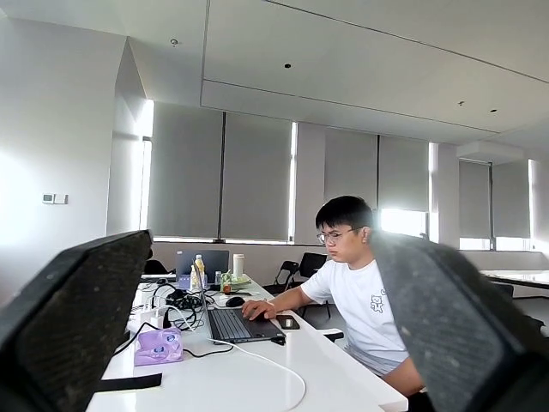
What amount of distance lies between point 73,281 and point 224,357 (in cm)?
73.9

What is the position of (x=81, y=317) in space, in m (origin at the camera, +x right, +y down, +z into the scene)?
(-0.045, 0.023, 0.063)

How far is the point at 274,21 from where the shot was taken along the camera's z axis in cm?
202.5

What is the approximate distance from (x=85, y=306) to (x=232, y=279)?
1.553 m

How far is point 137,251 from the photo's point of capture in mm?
85

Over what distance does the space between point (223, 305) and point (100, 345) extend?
3.843 feet

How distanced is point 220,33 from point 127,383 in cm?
248.8

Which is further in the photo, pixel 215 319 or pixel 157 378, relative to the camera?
pixel 215 319

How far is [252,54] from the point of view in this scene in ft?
7.847

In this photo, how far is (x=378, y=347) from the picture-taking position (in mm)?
909

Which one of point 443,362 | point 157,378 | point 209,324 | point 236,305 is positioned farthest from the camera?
point 236,305

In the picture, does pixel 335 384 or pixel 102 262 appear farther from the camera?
pixel 335 384

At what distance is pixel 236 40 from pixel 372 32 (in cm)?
111.8

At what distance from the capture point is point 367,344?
3.079ft

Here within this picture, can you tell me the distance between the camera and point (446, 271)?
6.1 cm

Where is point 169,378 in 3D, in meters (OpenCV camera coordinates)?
(-0.223, 0.361, 0.601)

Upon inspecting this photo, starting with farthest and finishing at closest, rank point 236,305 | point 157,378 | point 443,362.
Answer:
1. point 236,305
2. point 157,378
3. point 443,362

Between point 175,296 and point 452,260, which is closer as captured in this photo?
point 452,260

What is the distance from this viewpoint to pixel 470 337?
54 millimetres

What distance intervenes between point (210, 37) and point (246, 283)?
2.063 metres

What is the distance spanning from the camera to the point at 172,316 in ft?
3.307

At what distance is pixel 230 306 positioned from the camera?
46.00 inches

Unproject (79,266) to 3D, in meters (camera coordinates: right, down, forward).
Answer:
(-0.045, 0.011, 0.063)
